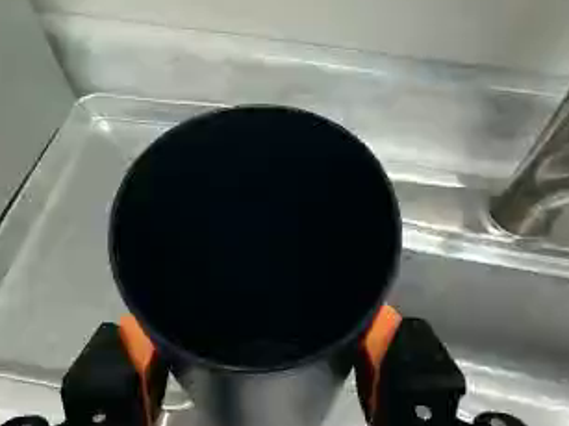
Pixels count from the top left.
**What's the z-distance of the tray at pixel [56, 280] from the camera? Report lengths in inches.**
approximately 15.7 in

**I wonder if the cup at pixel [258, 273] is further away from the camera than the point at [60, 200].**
nope

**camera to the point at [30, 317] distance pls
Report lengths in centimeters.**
approximately 37.7 cm

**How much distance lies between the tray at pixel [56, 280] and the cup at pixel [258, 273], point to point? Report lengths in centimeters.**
approximately 29.9 cm

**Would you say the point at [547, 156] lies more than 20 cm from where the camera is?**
yep

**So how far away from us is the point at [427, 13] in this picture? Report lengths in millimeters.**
approximately 410 mm

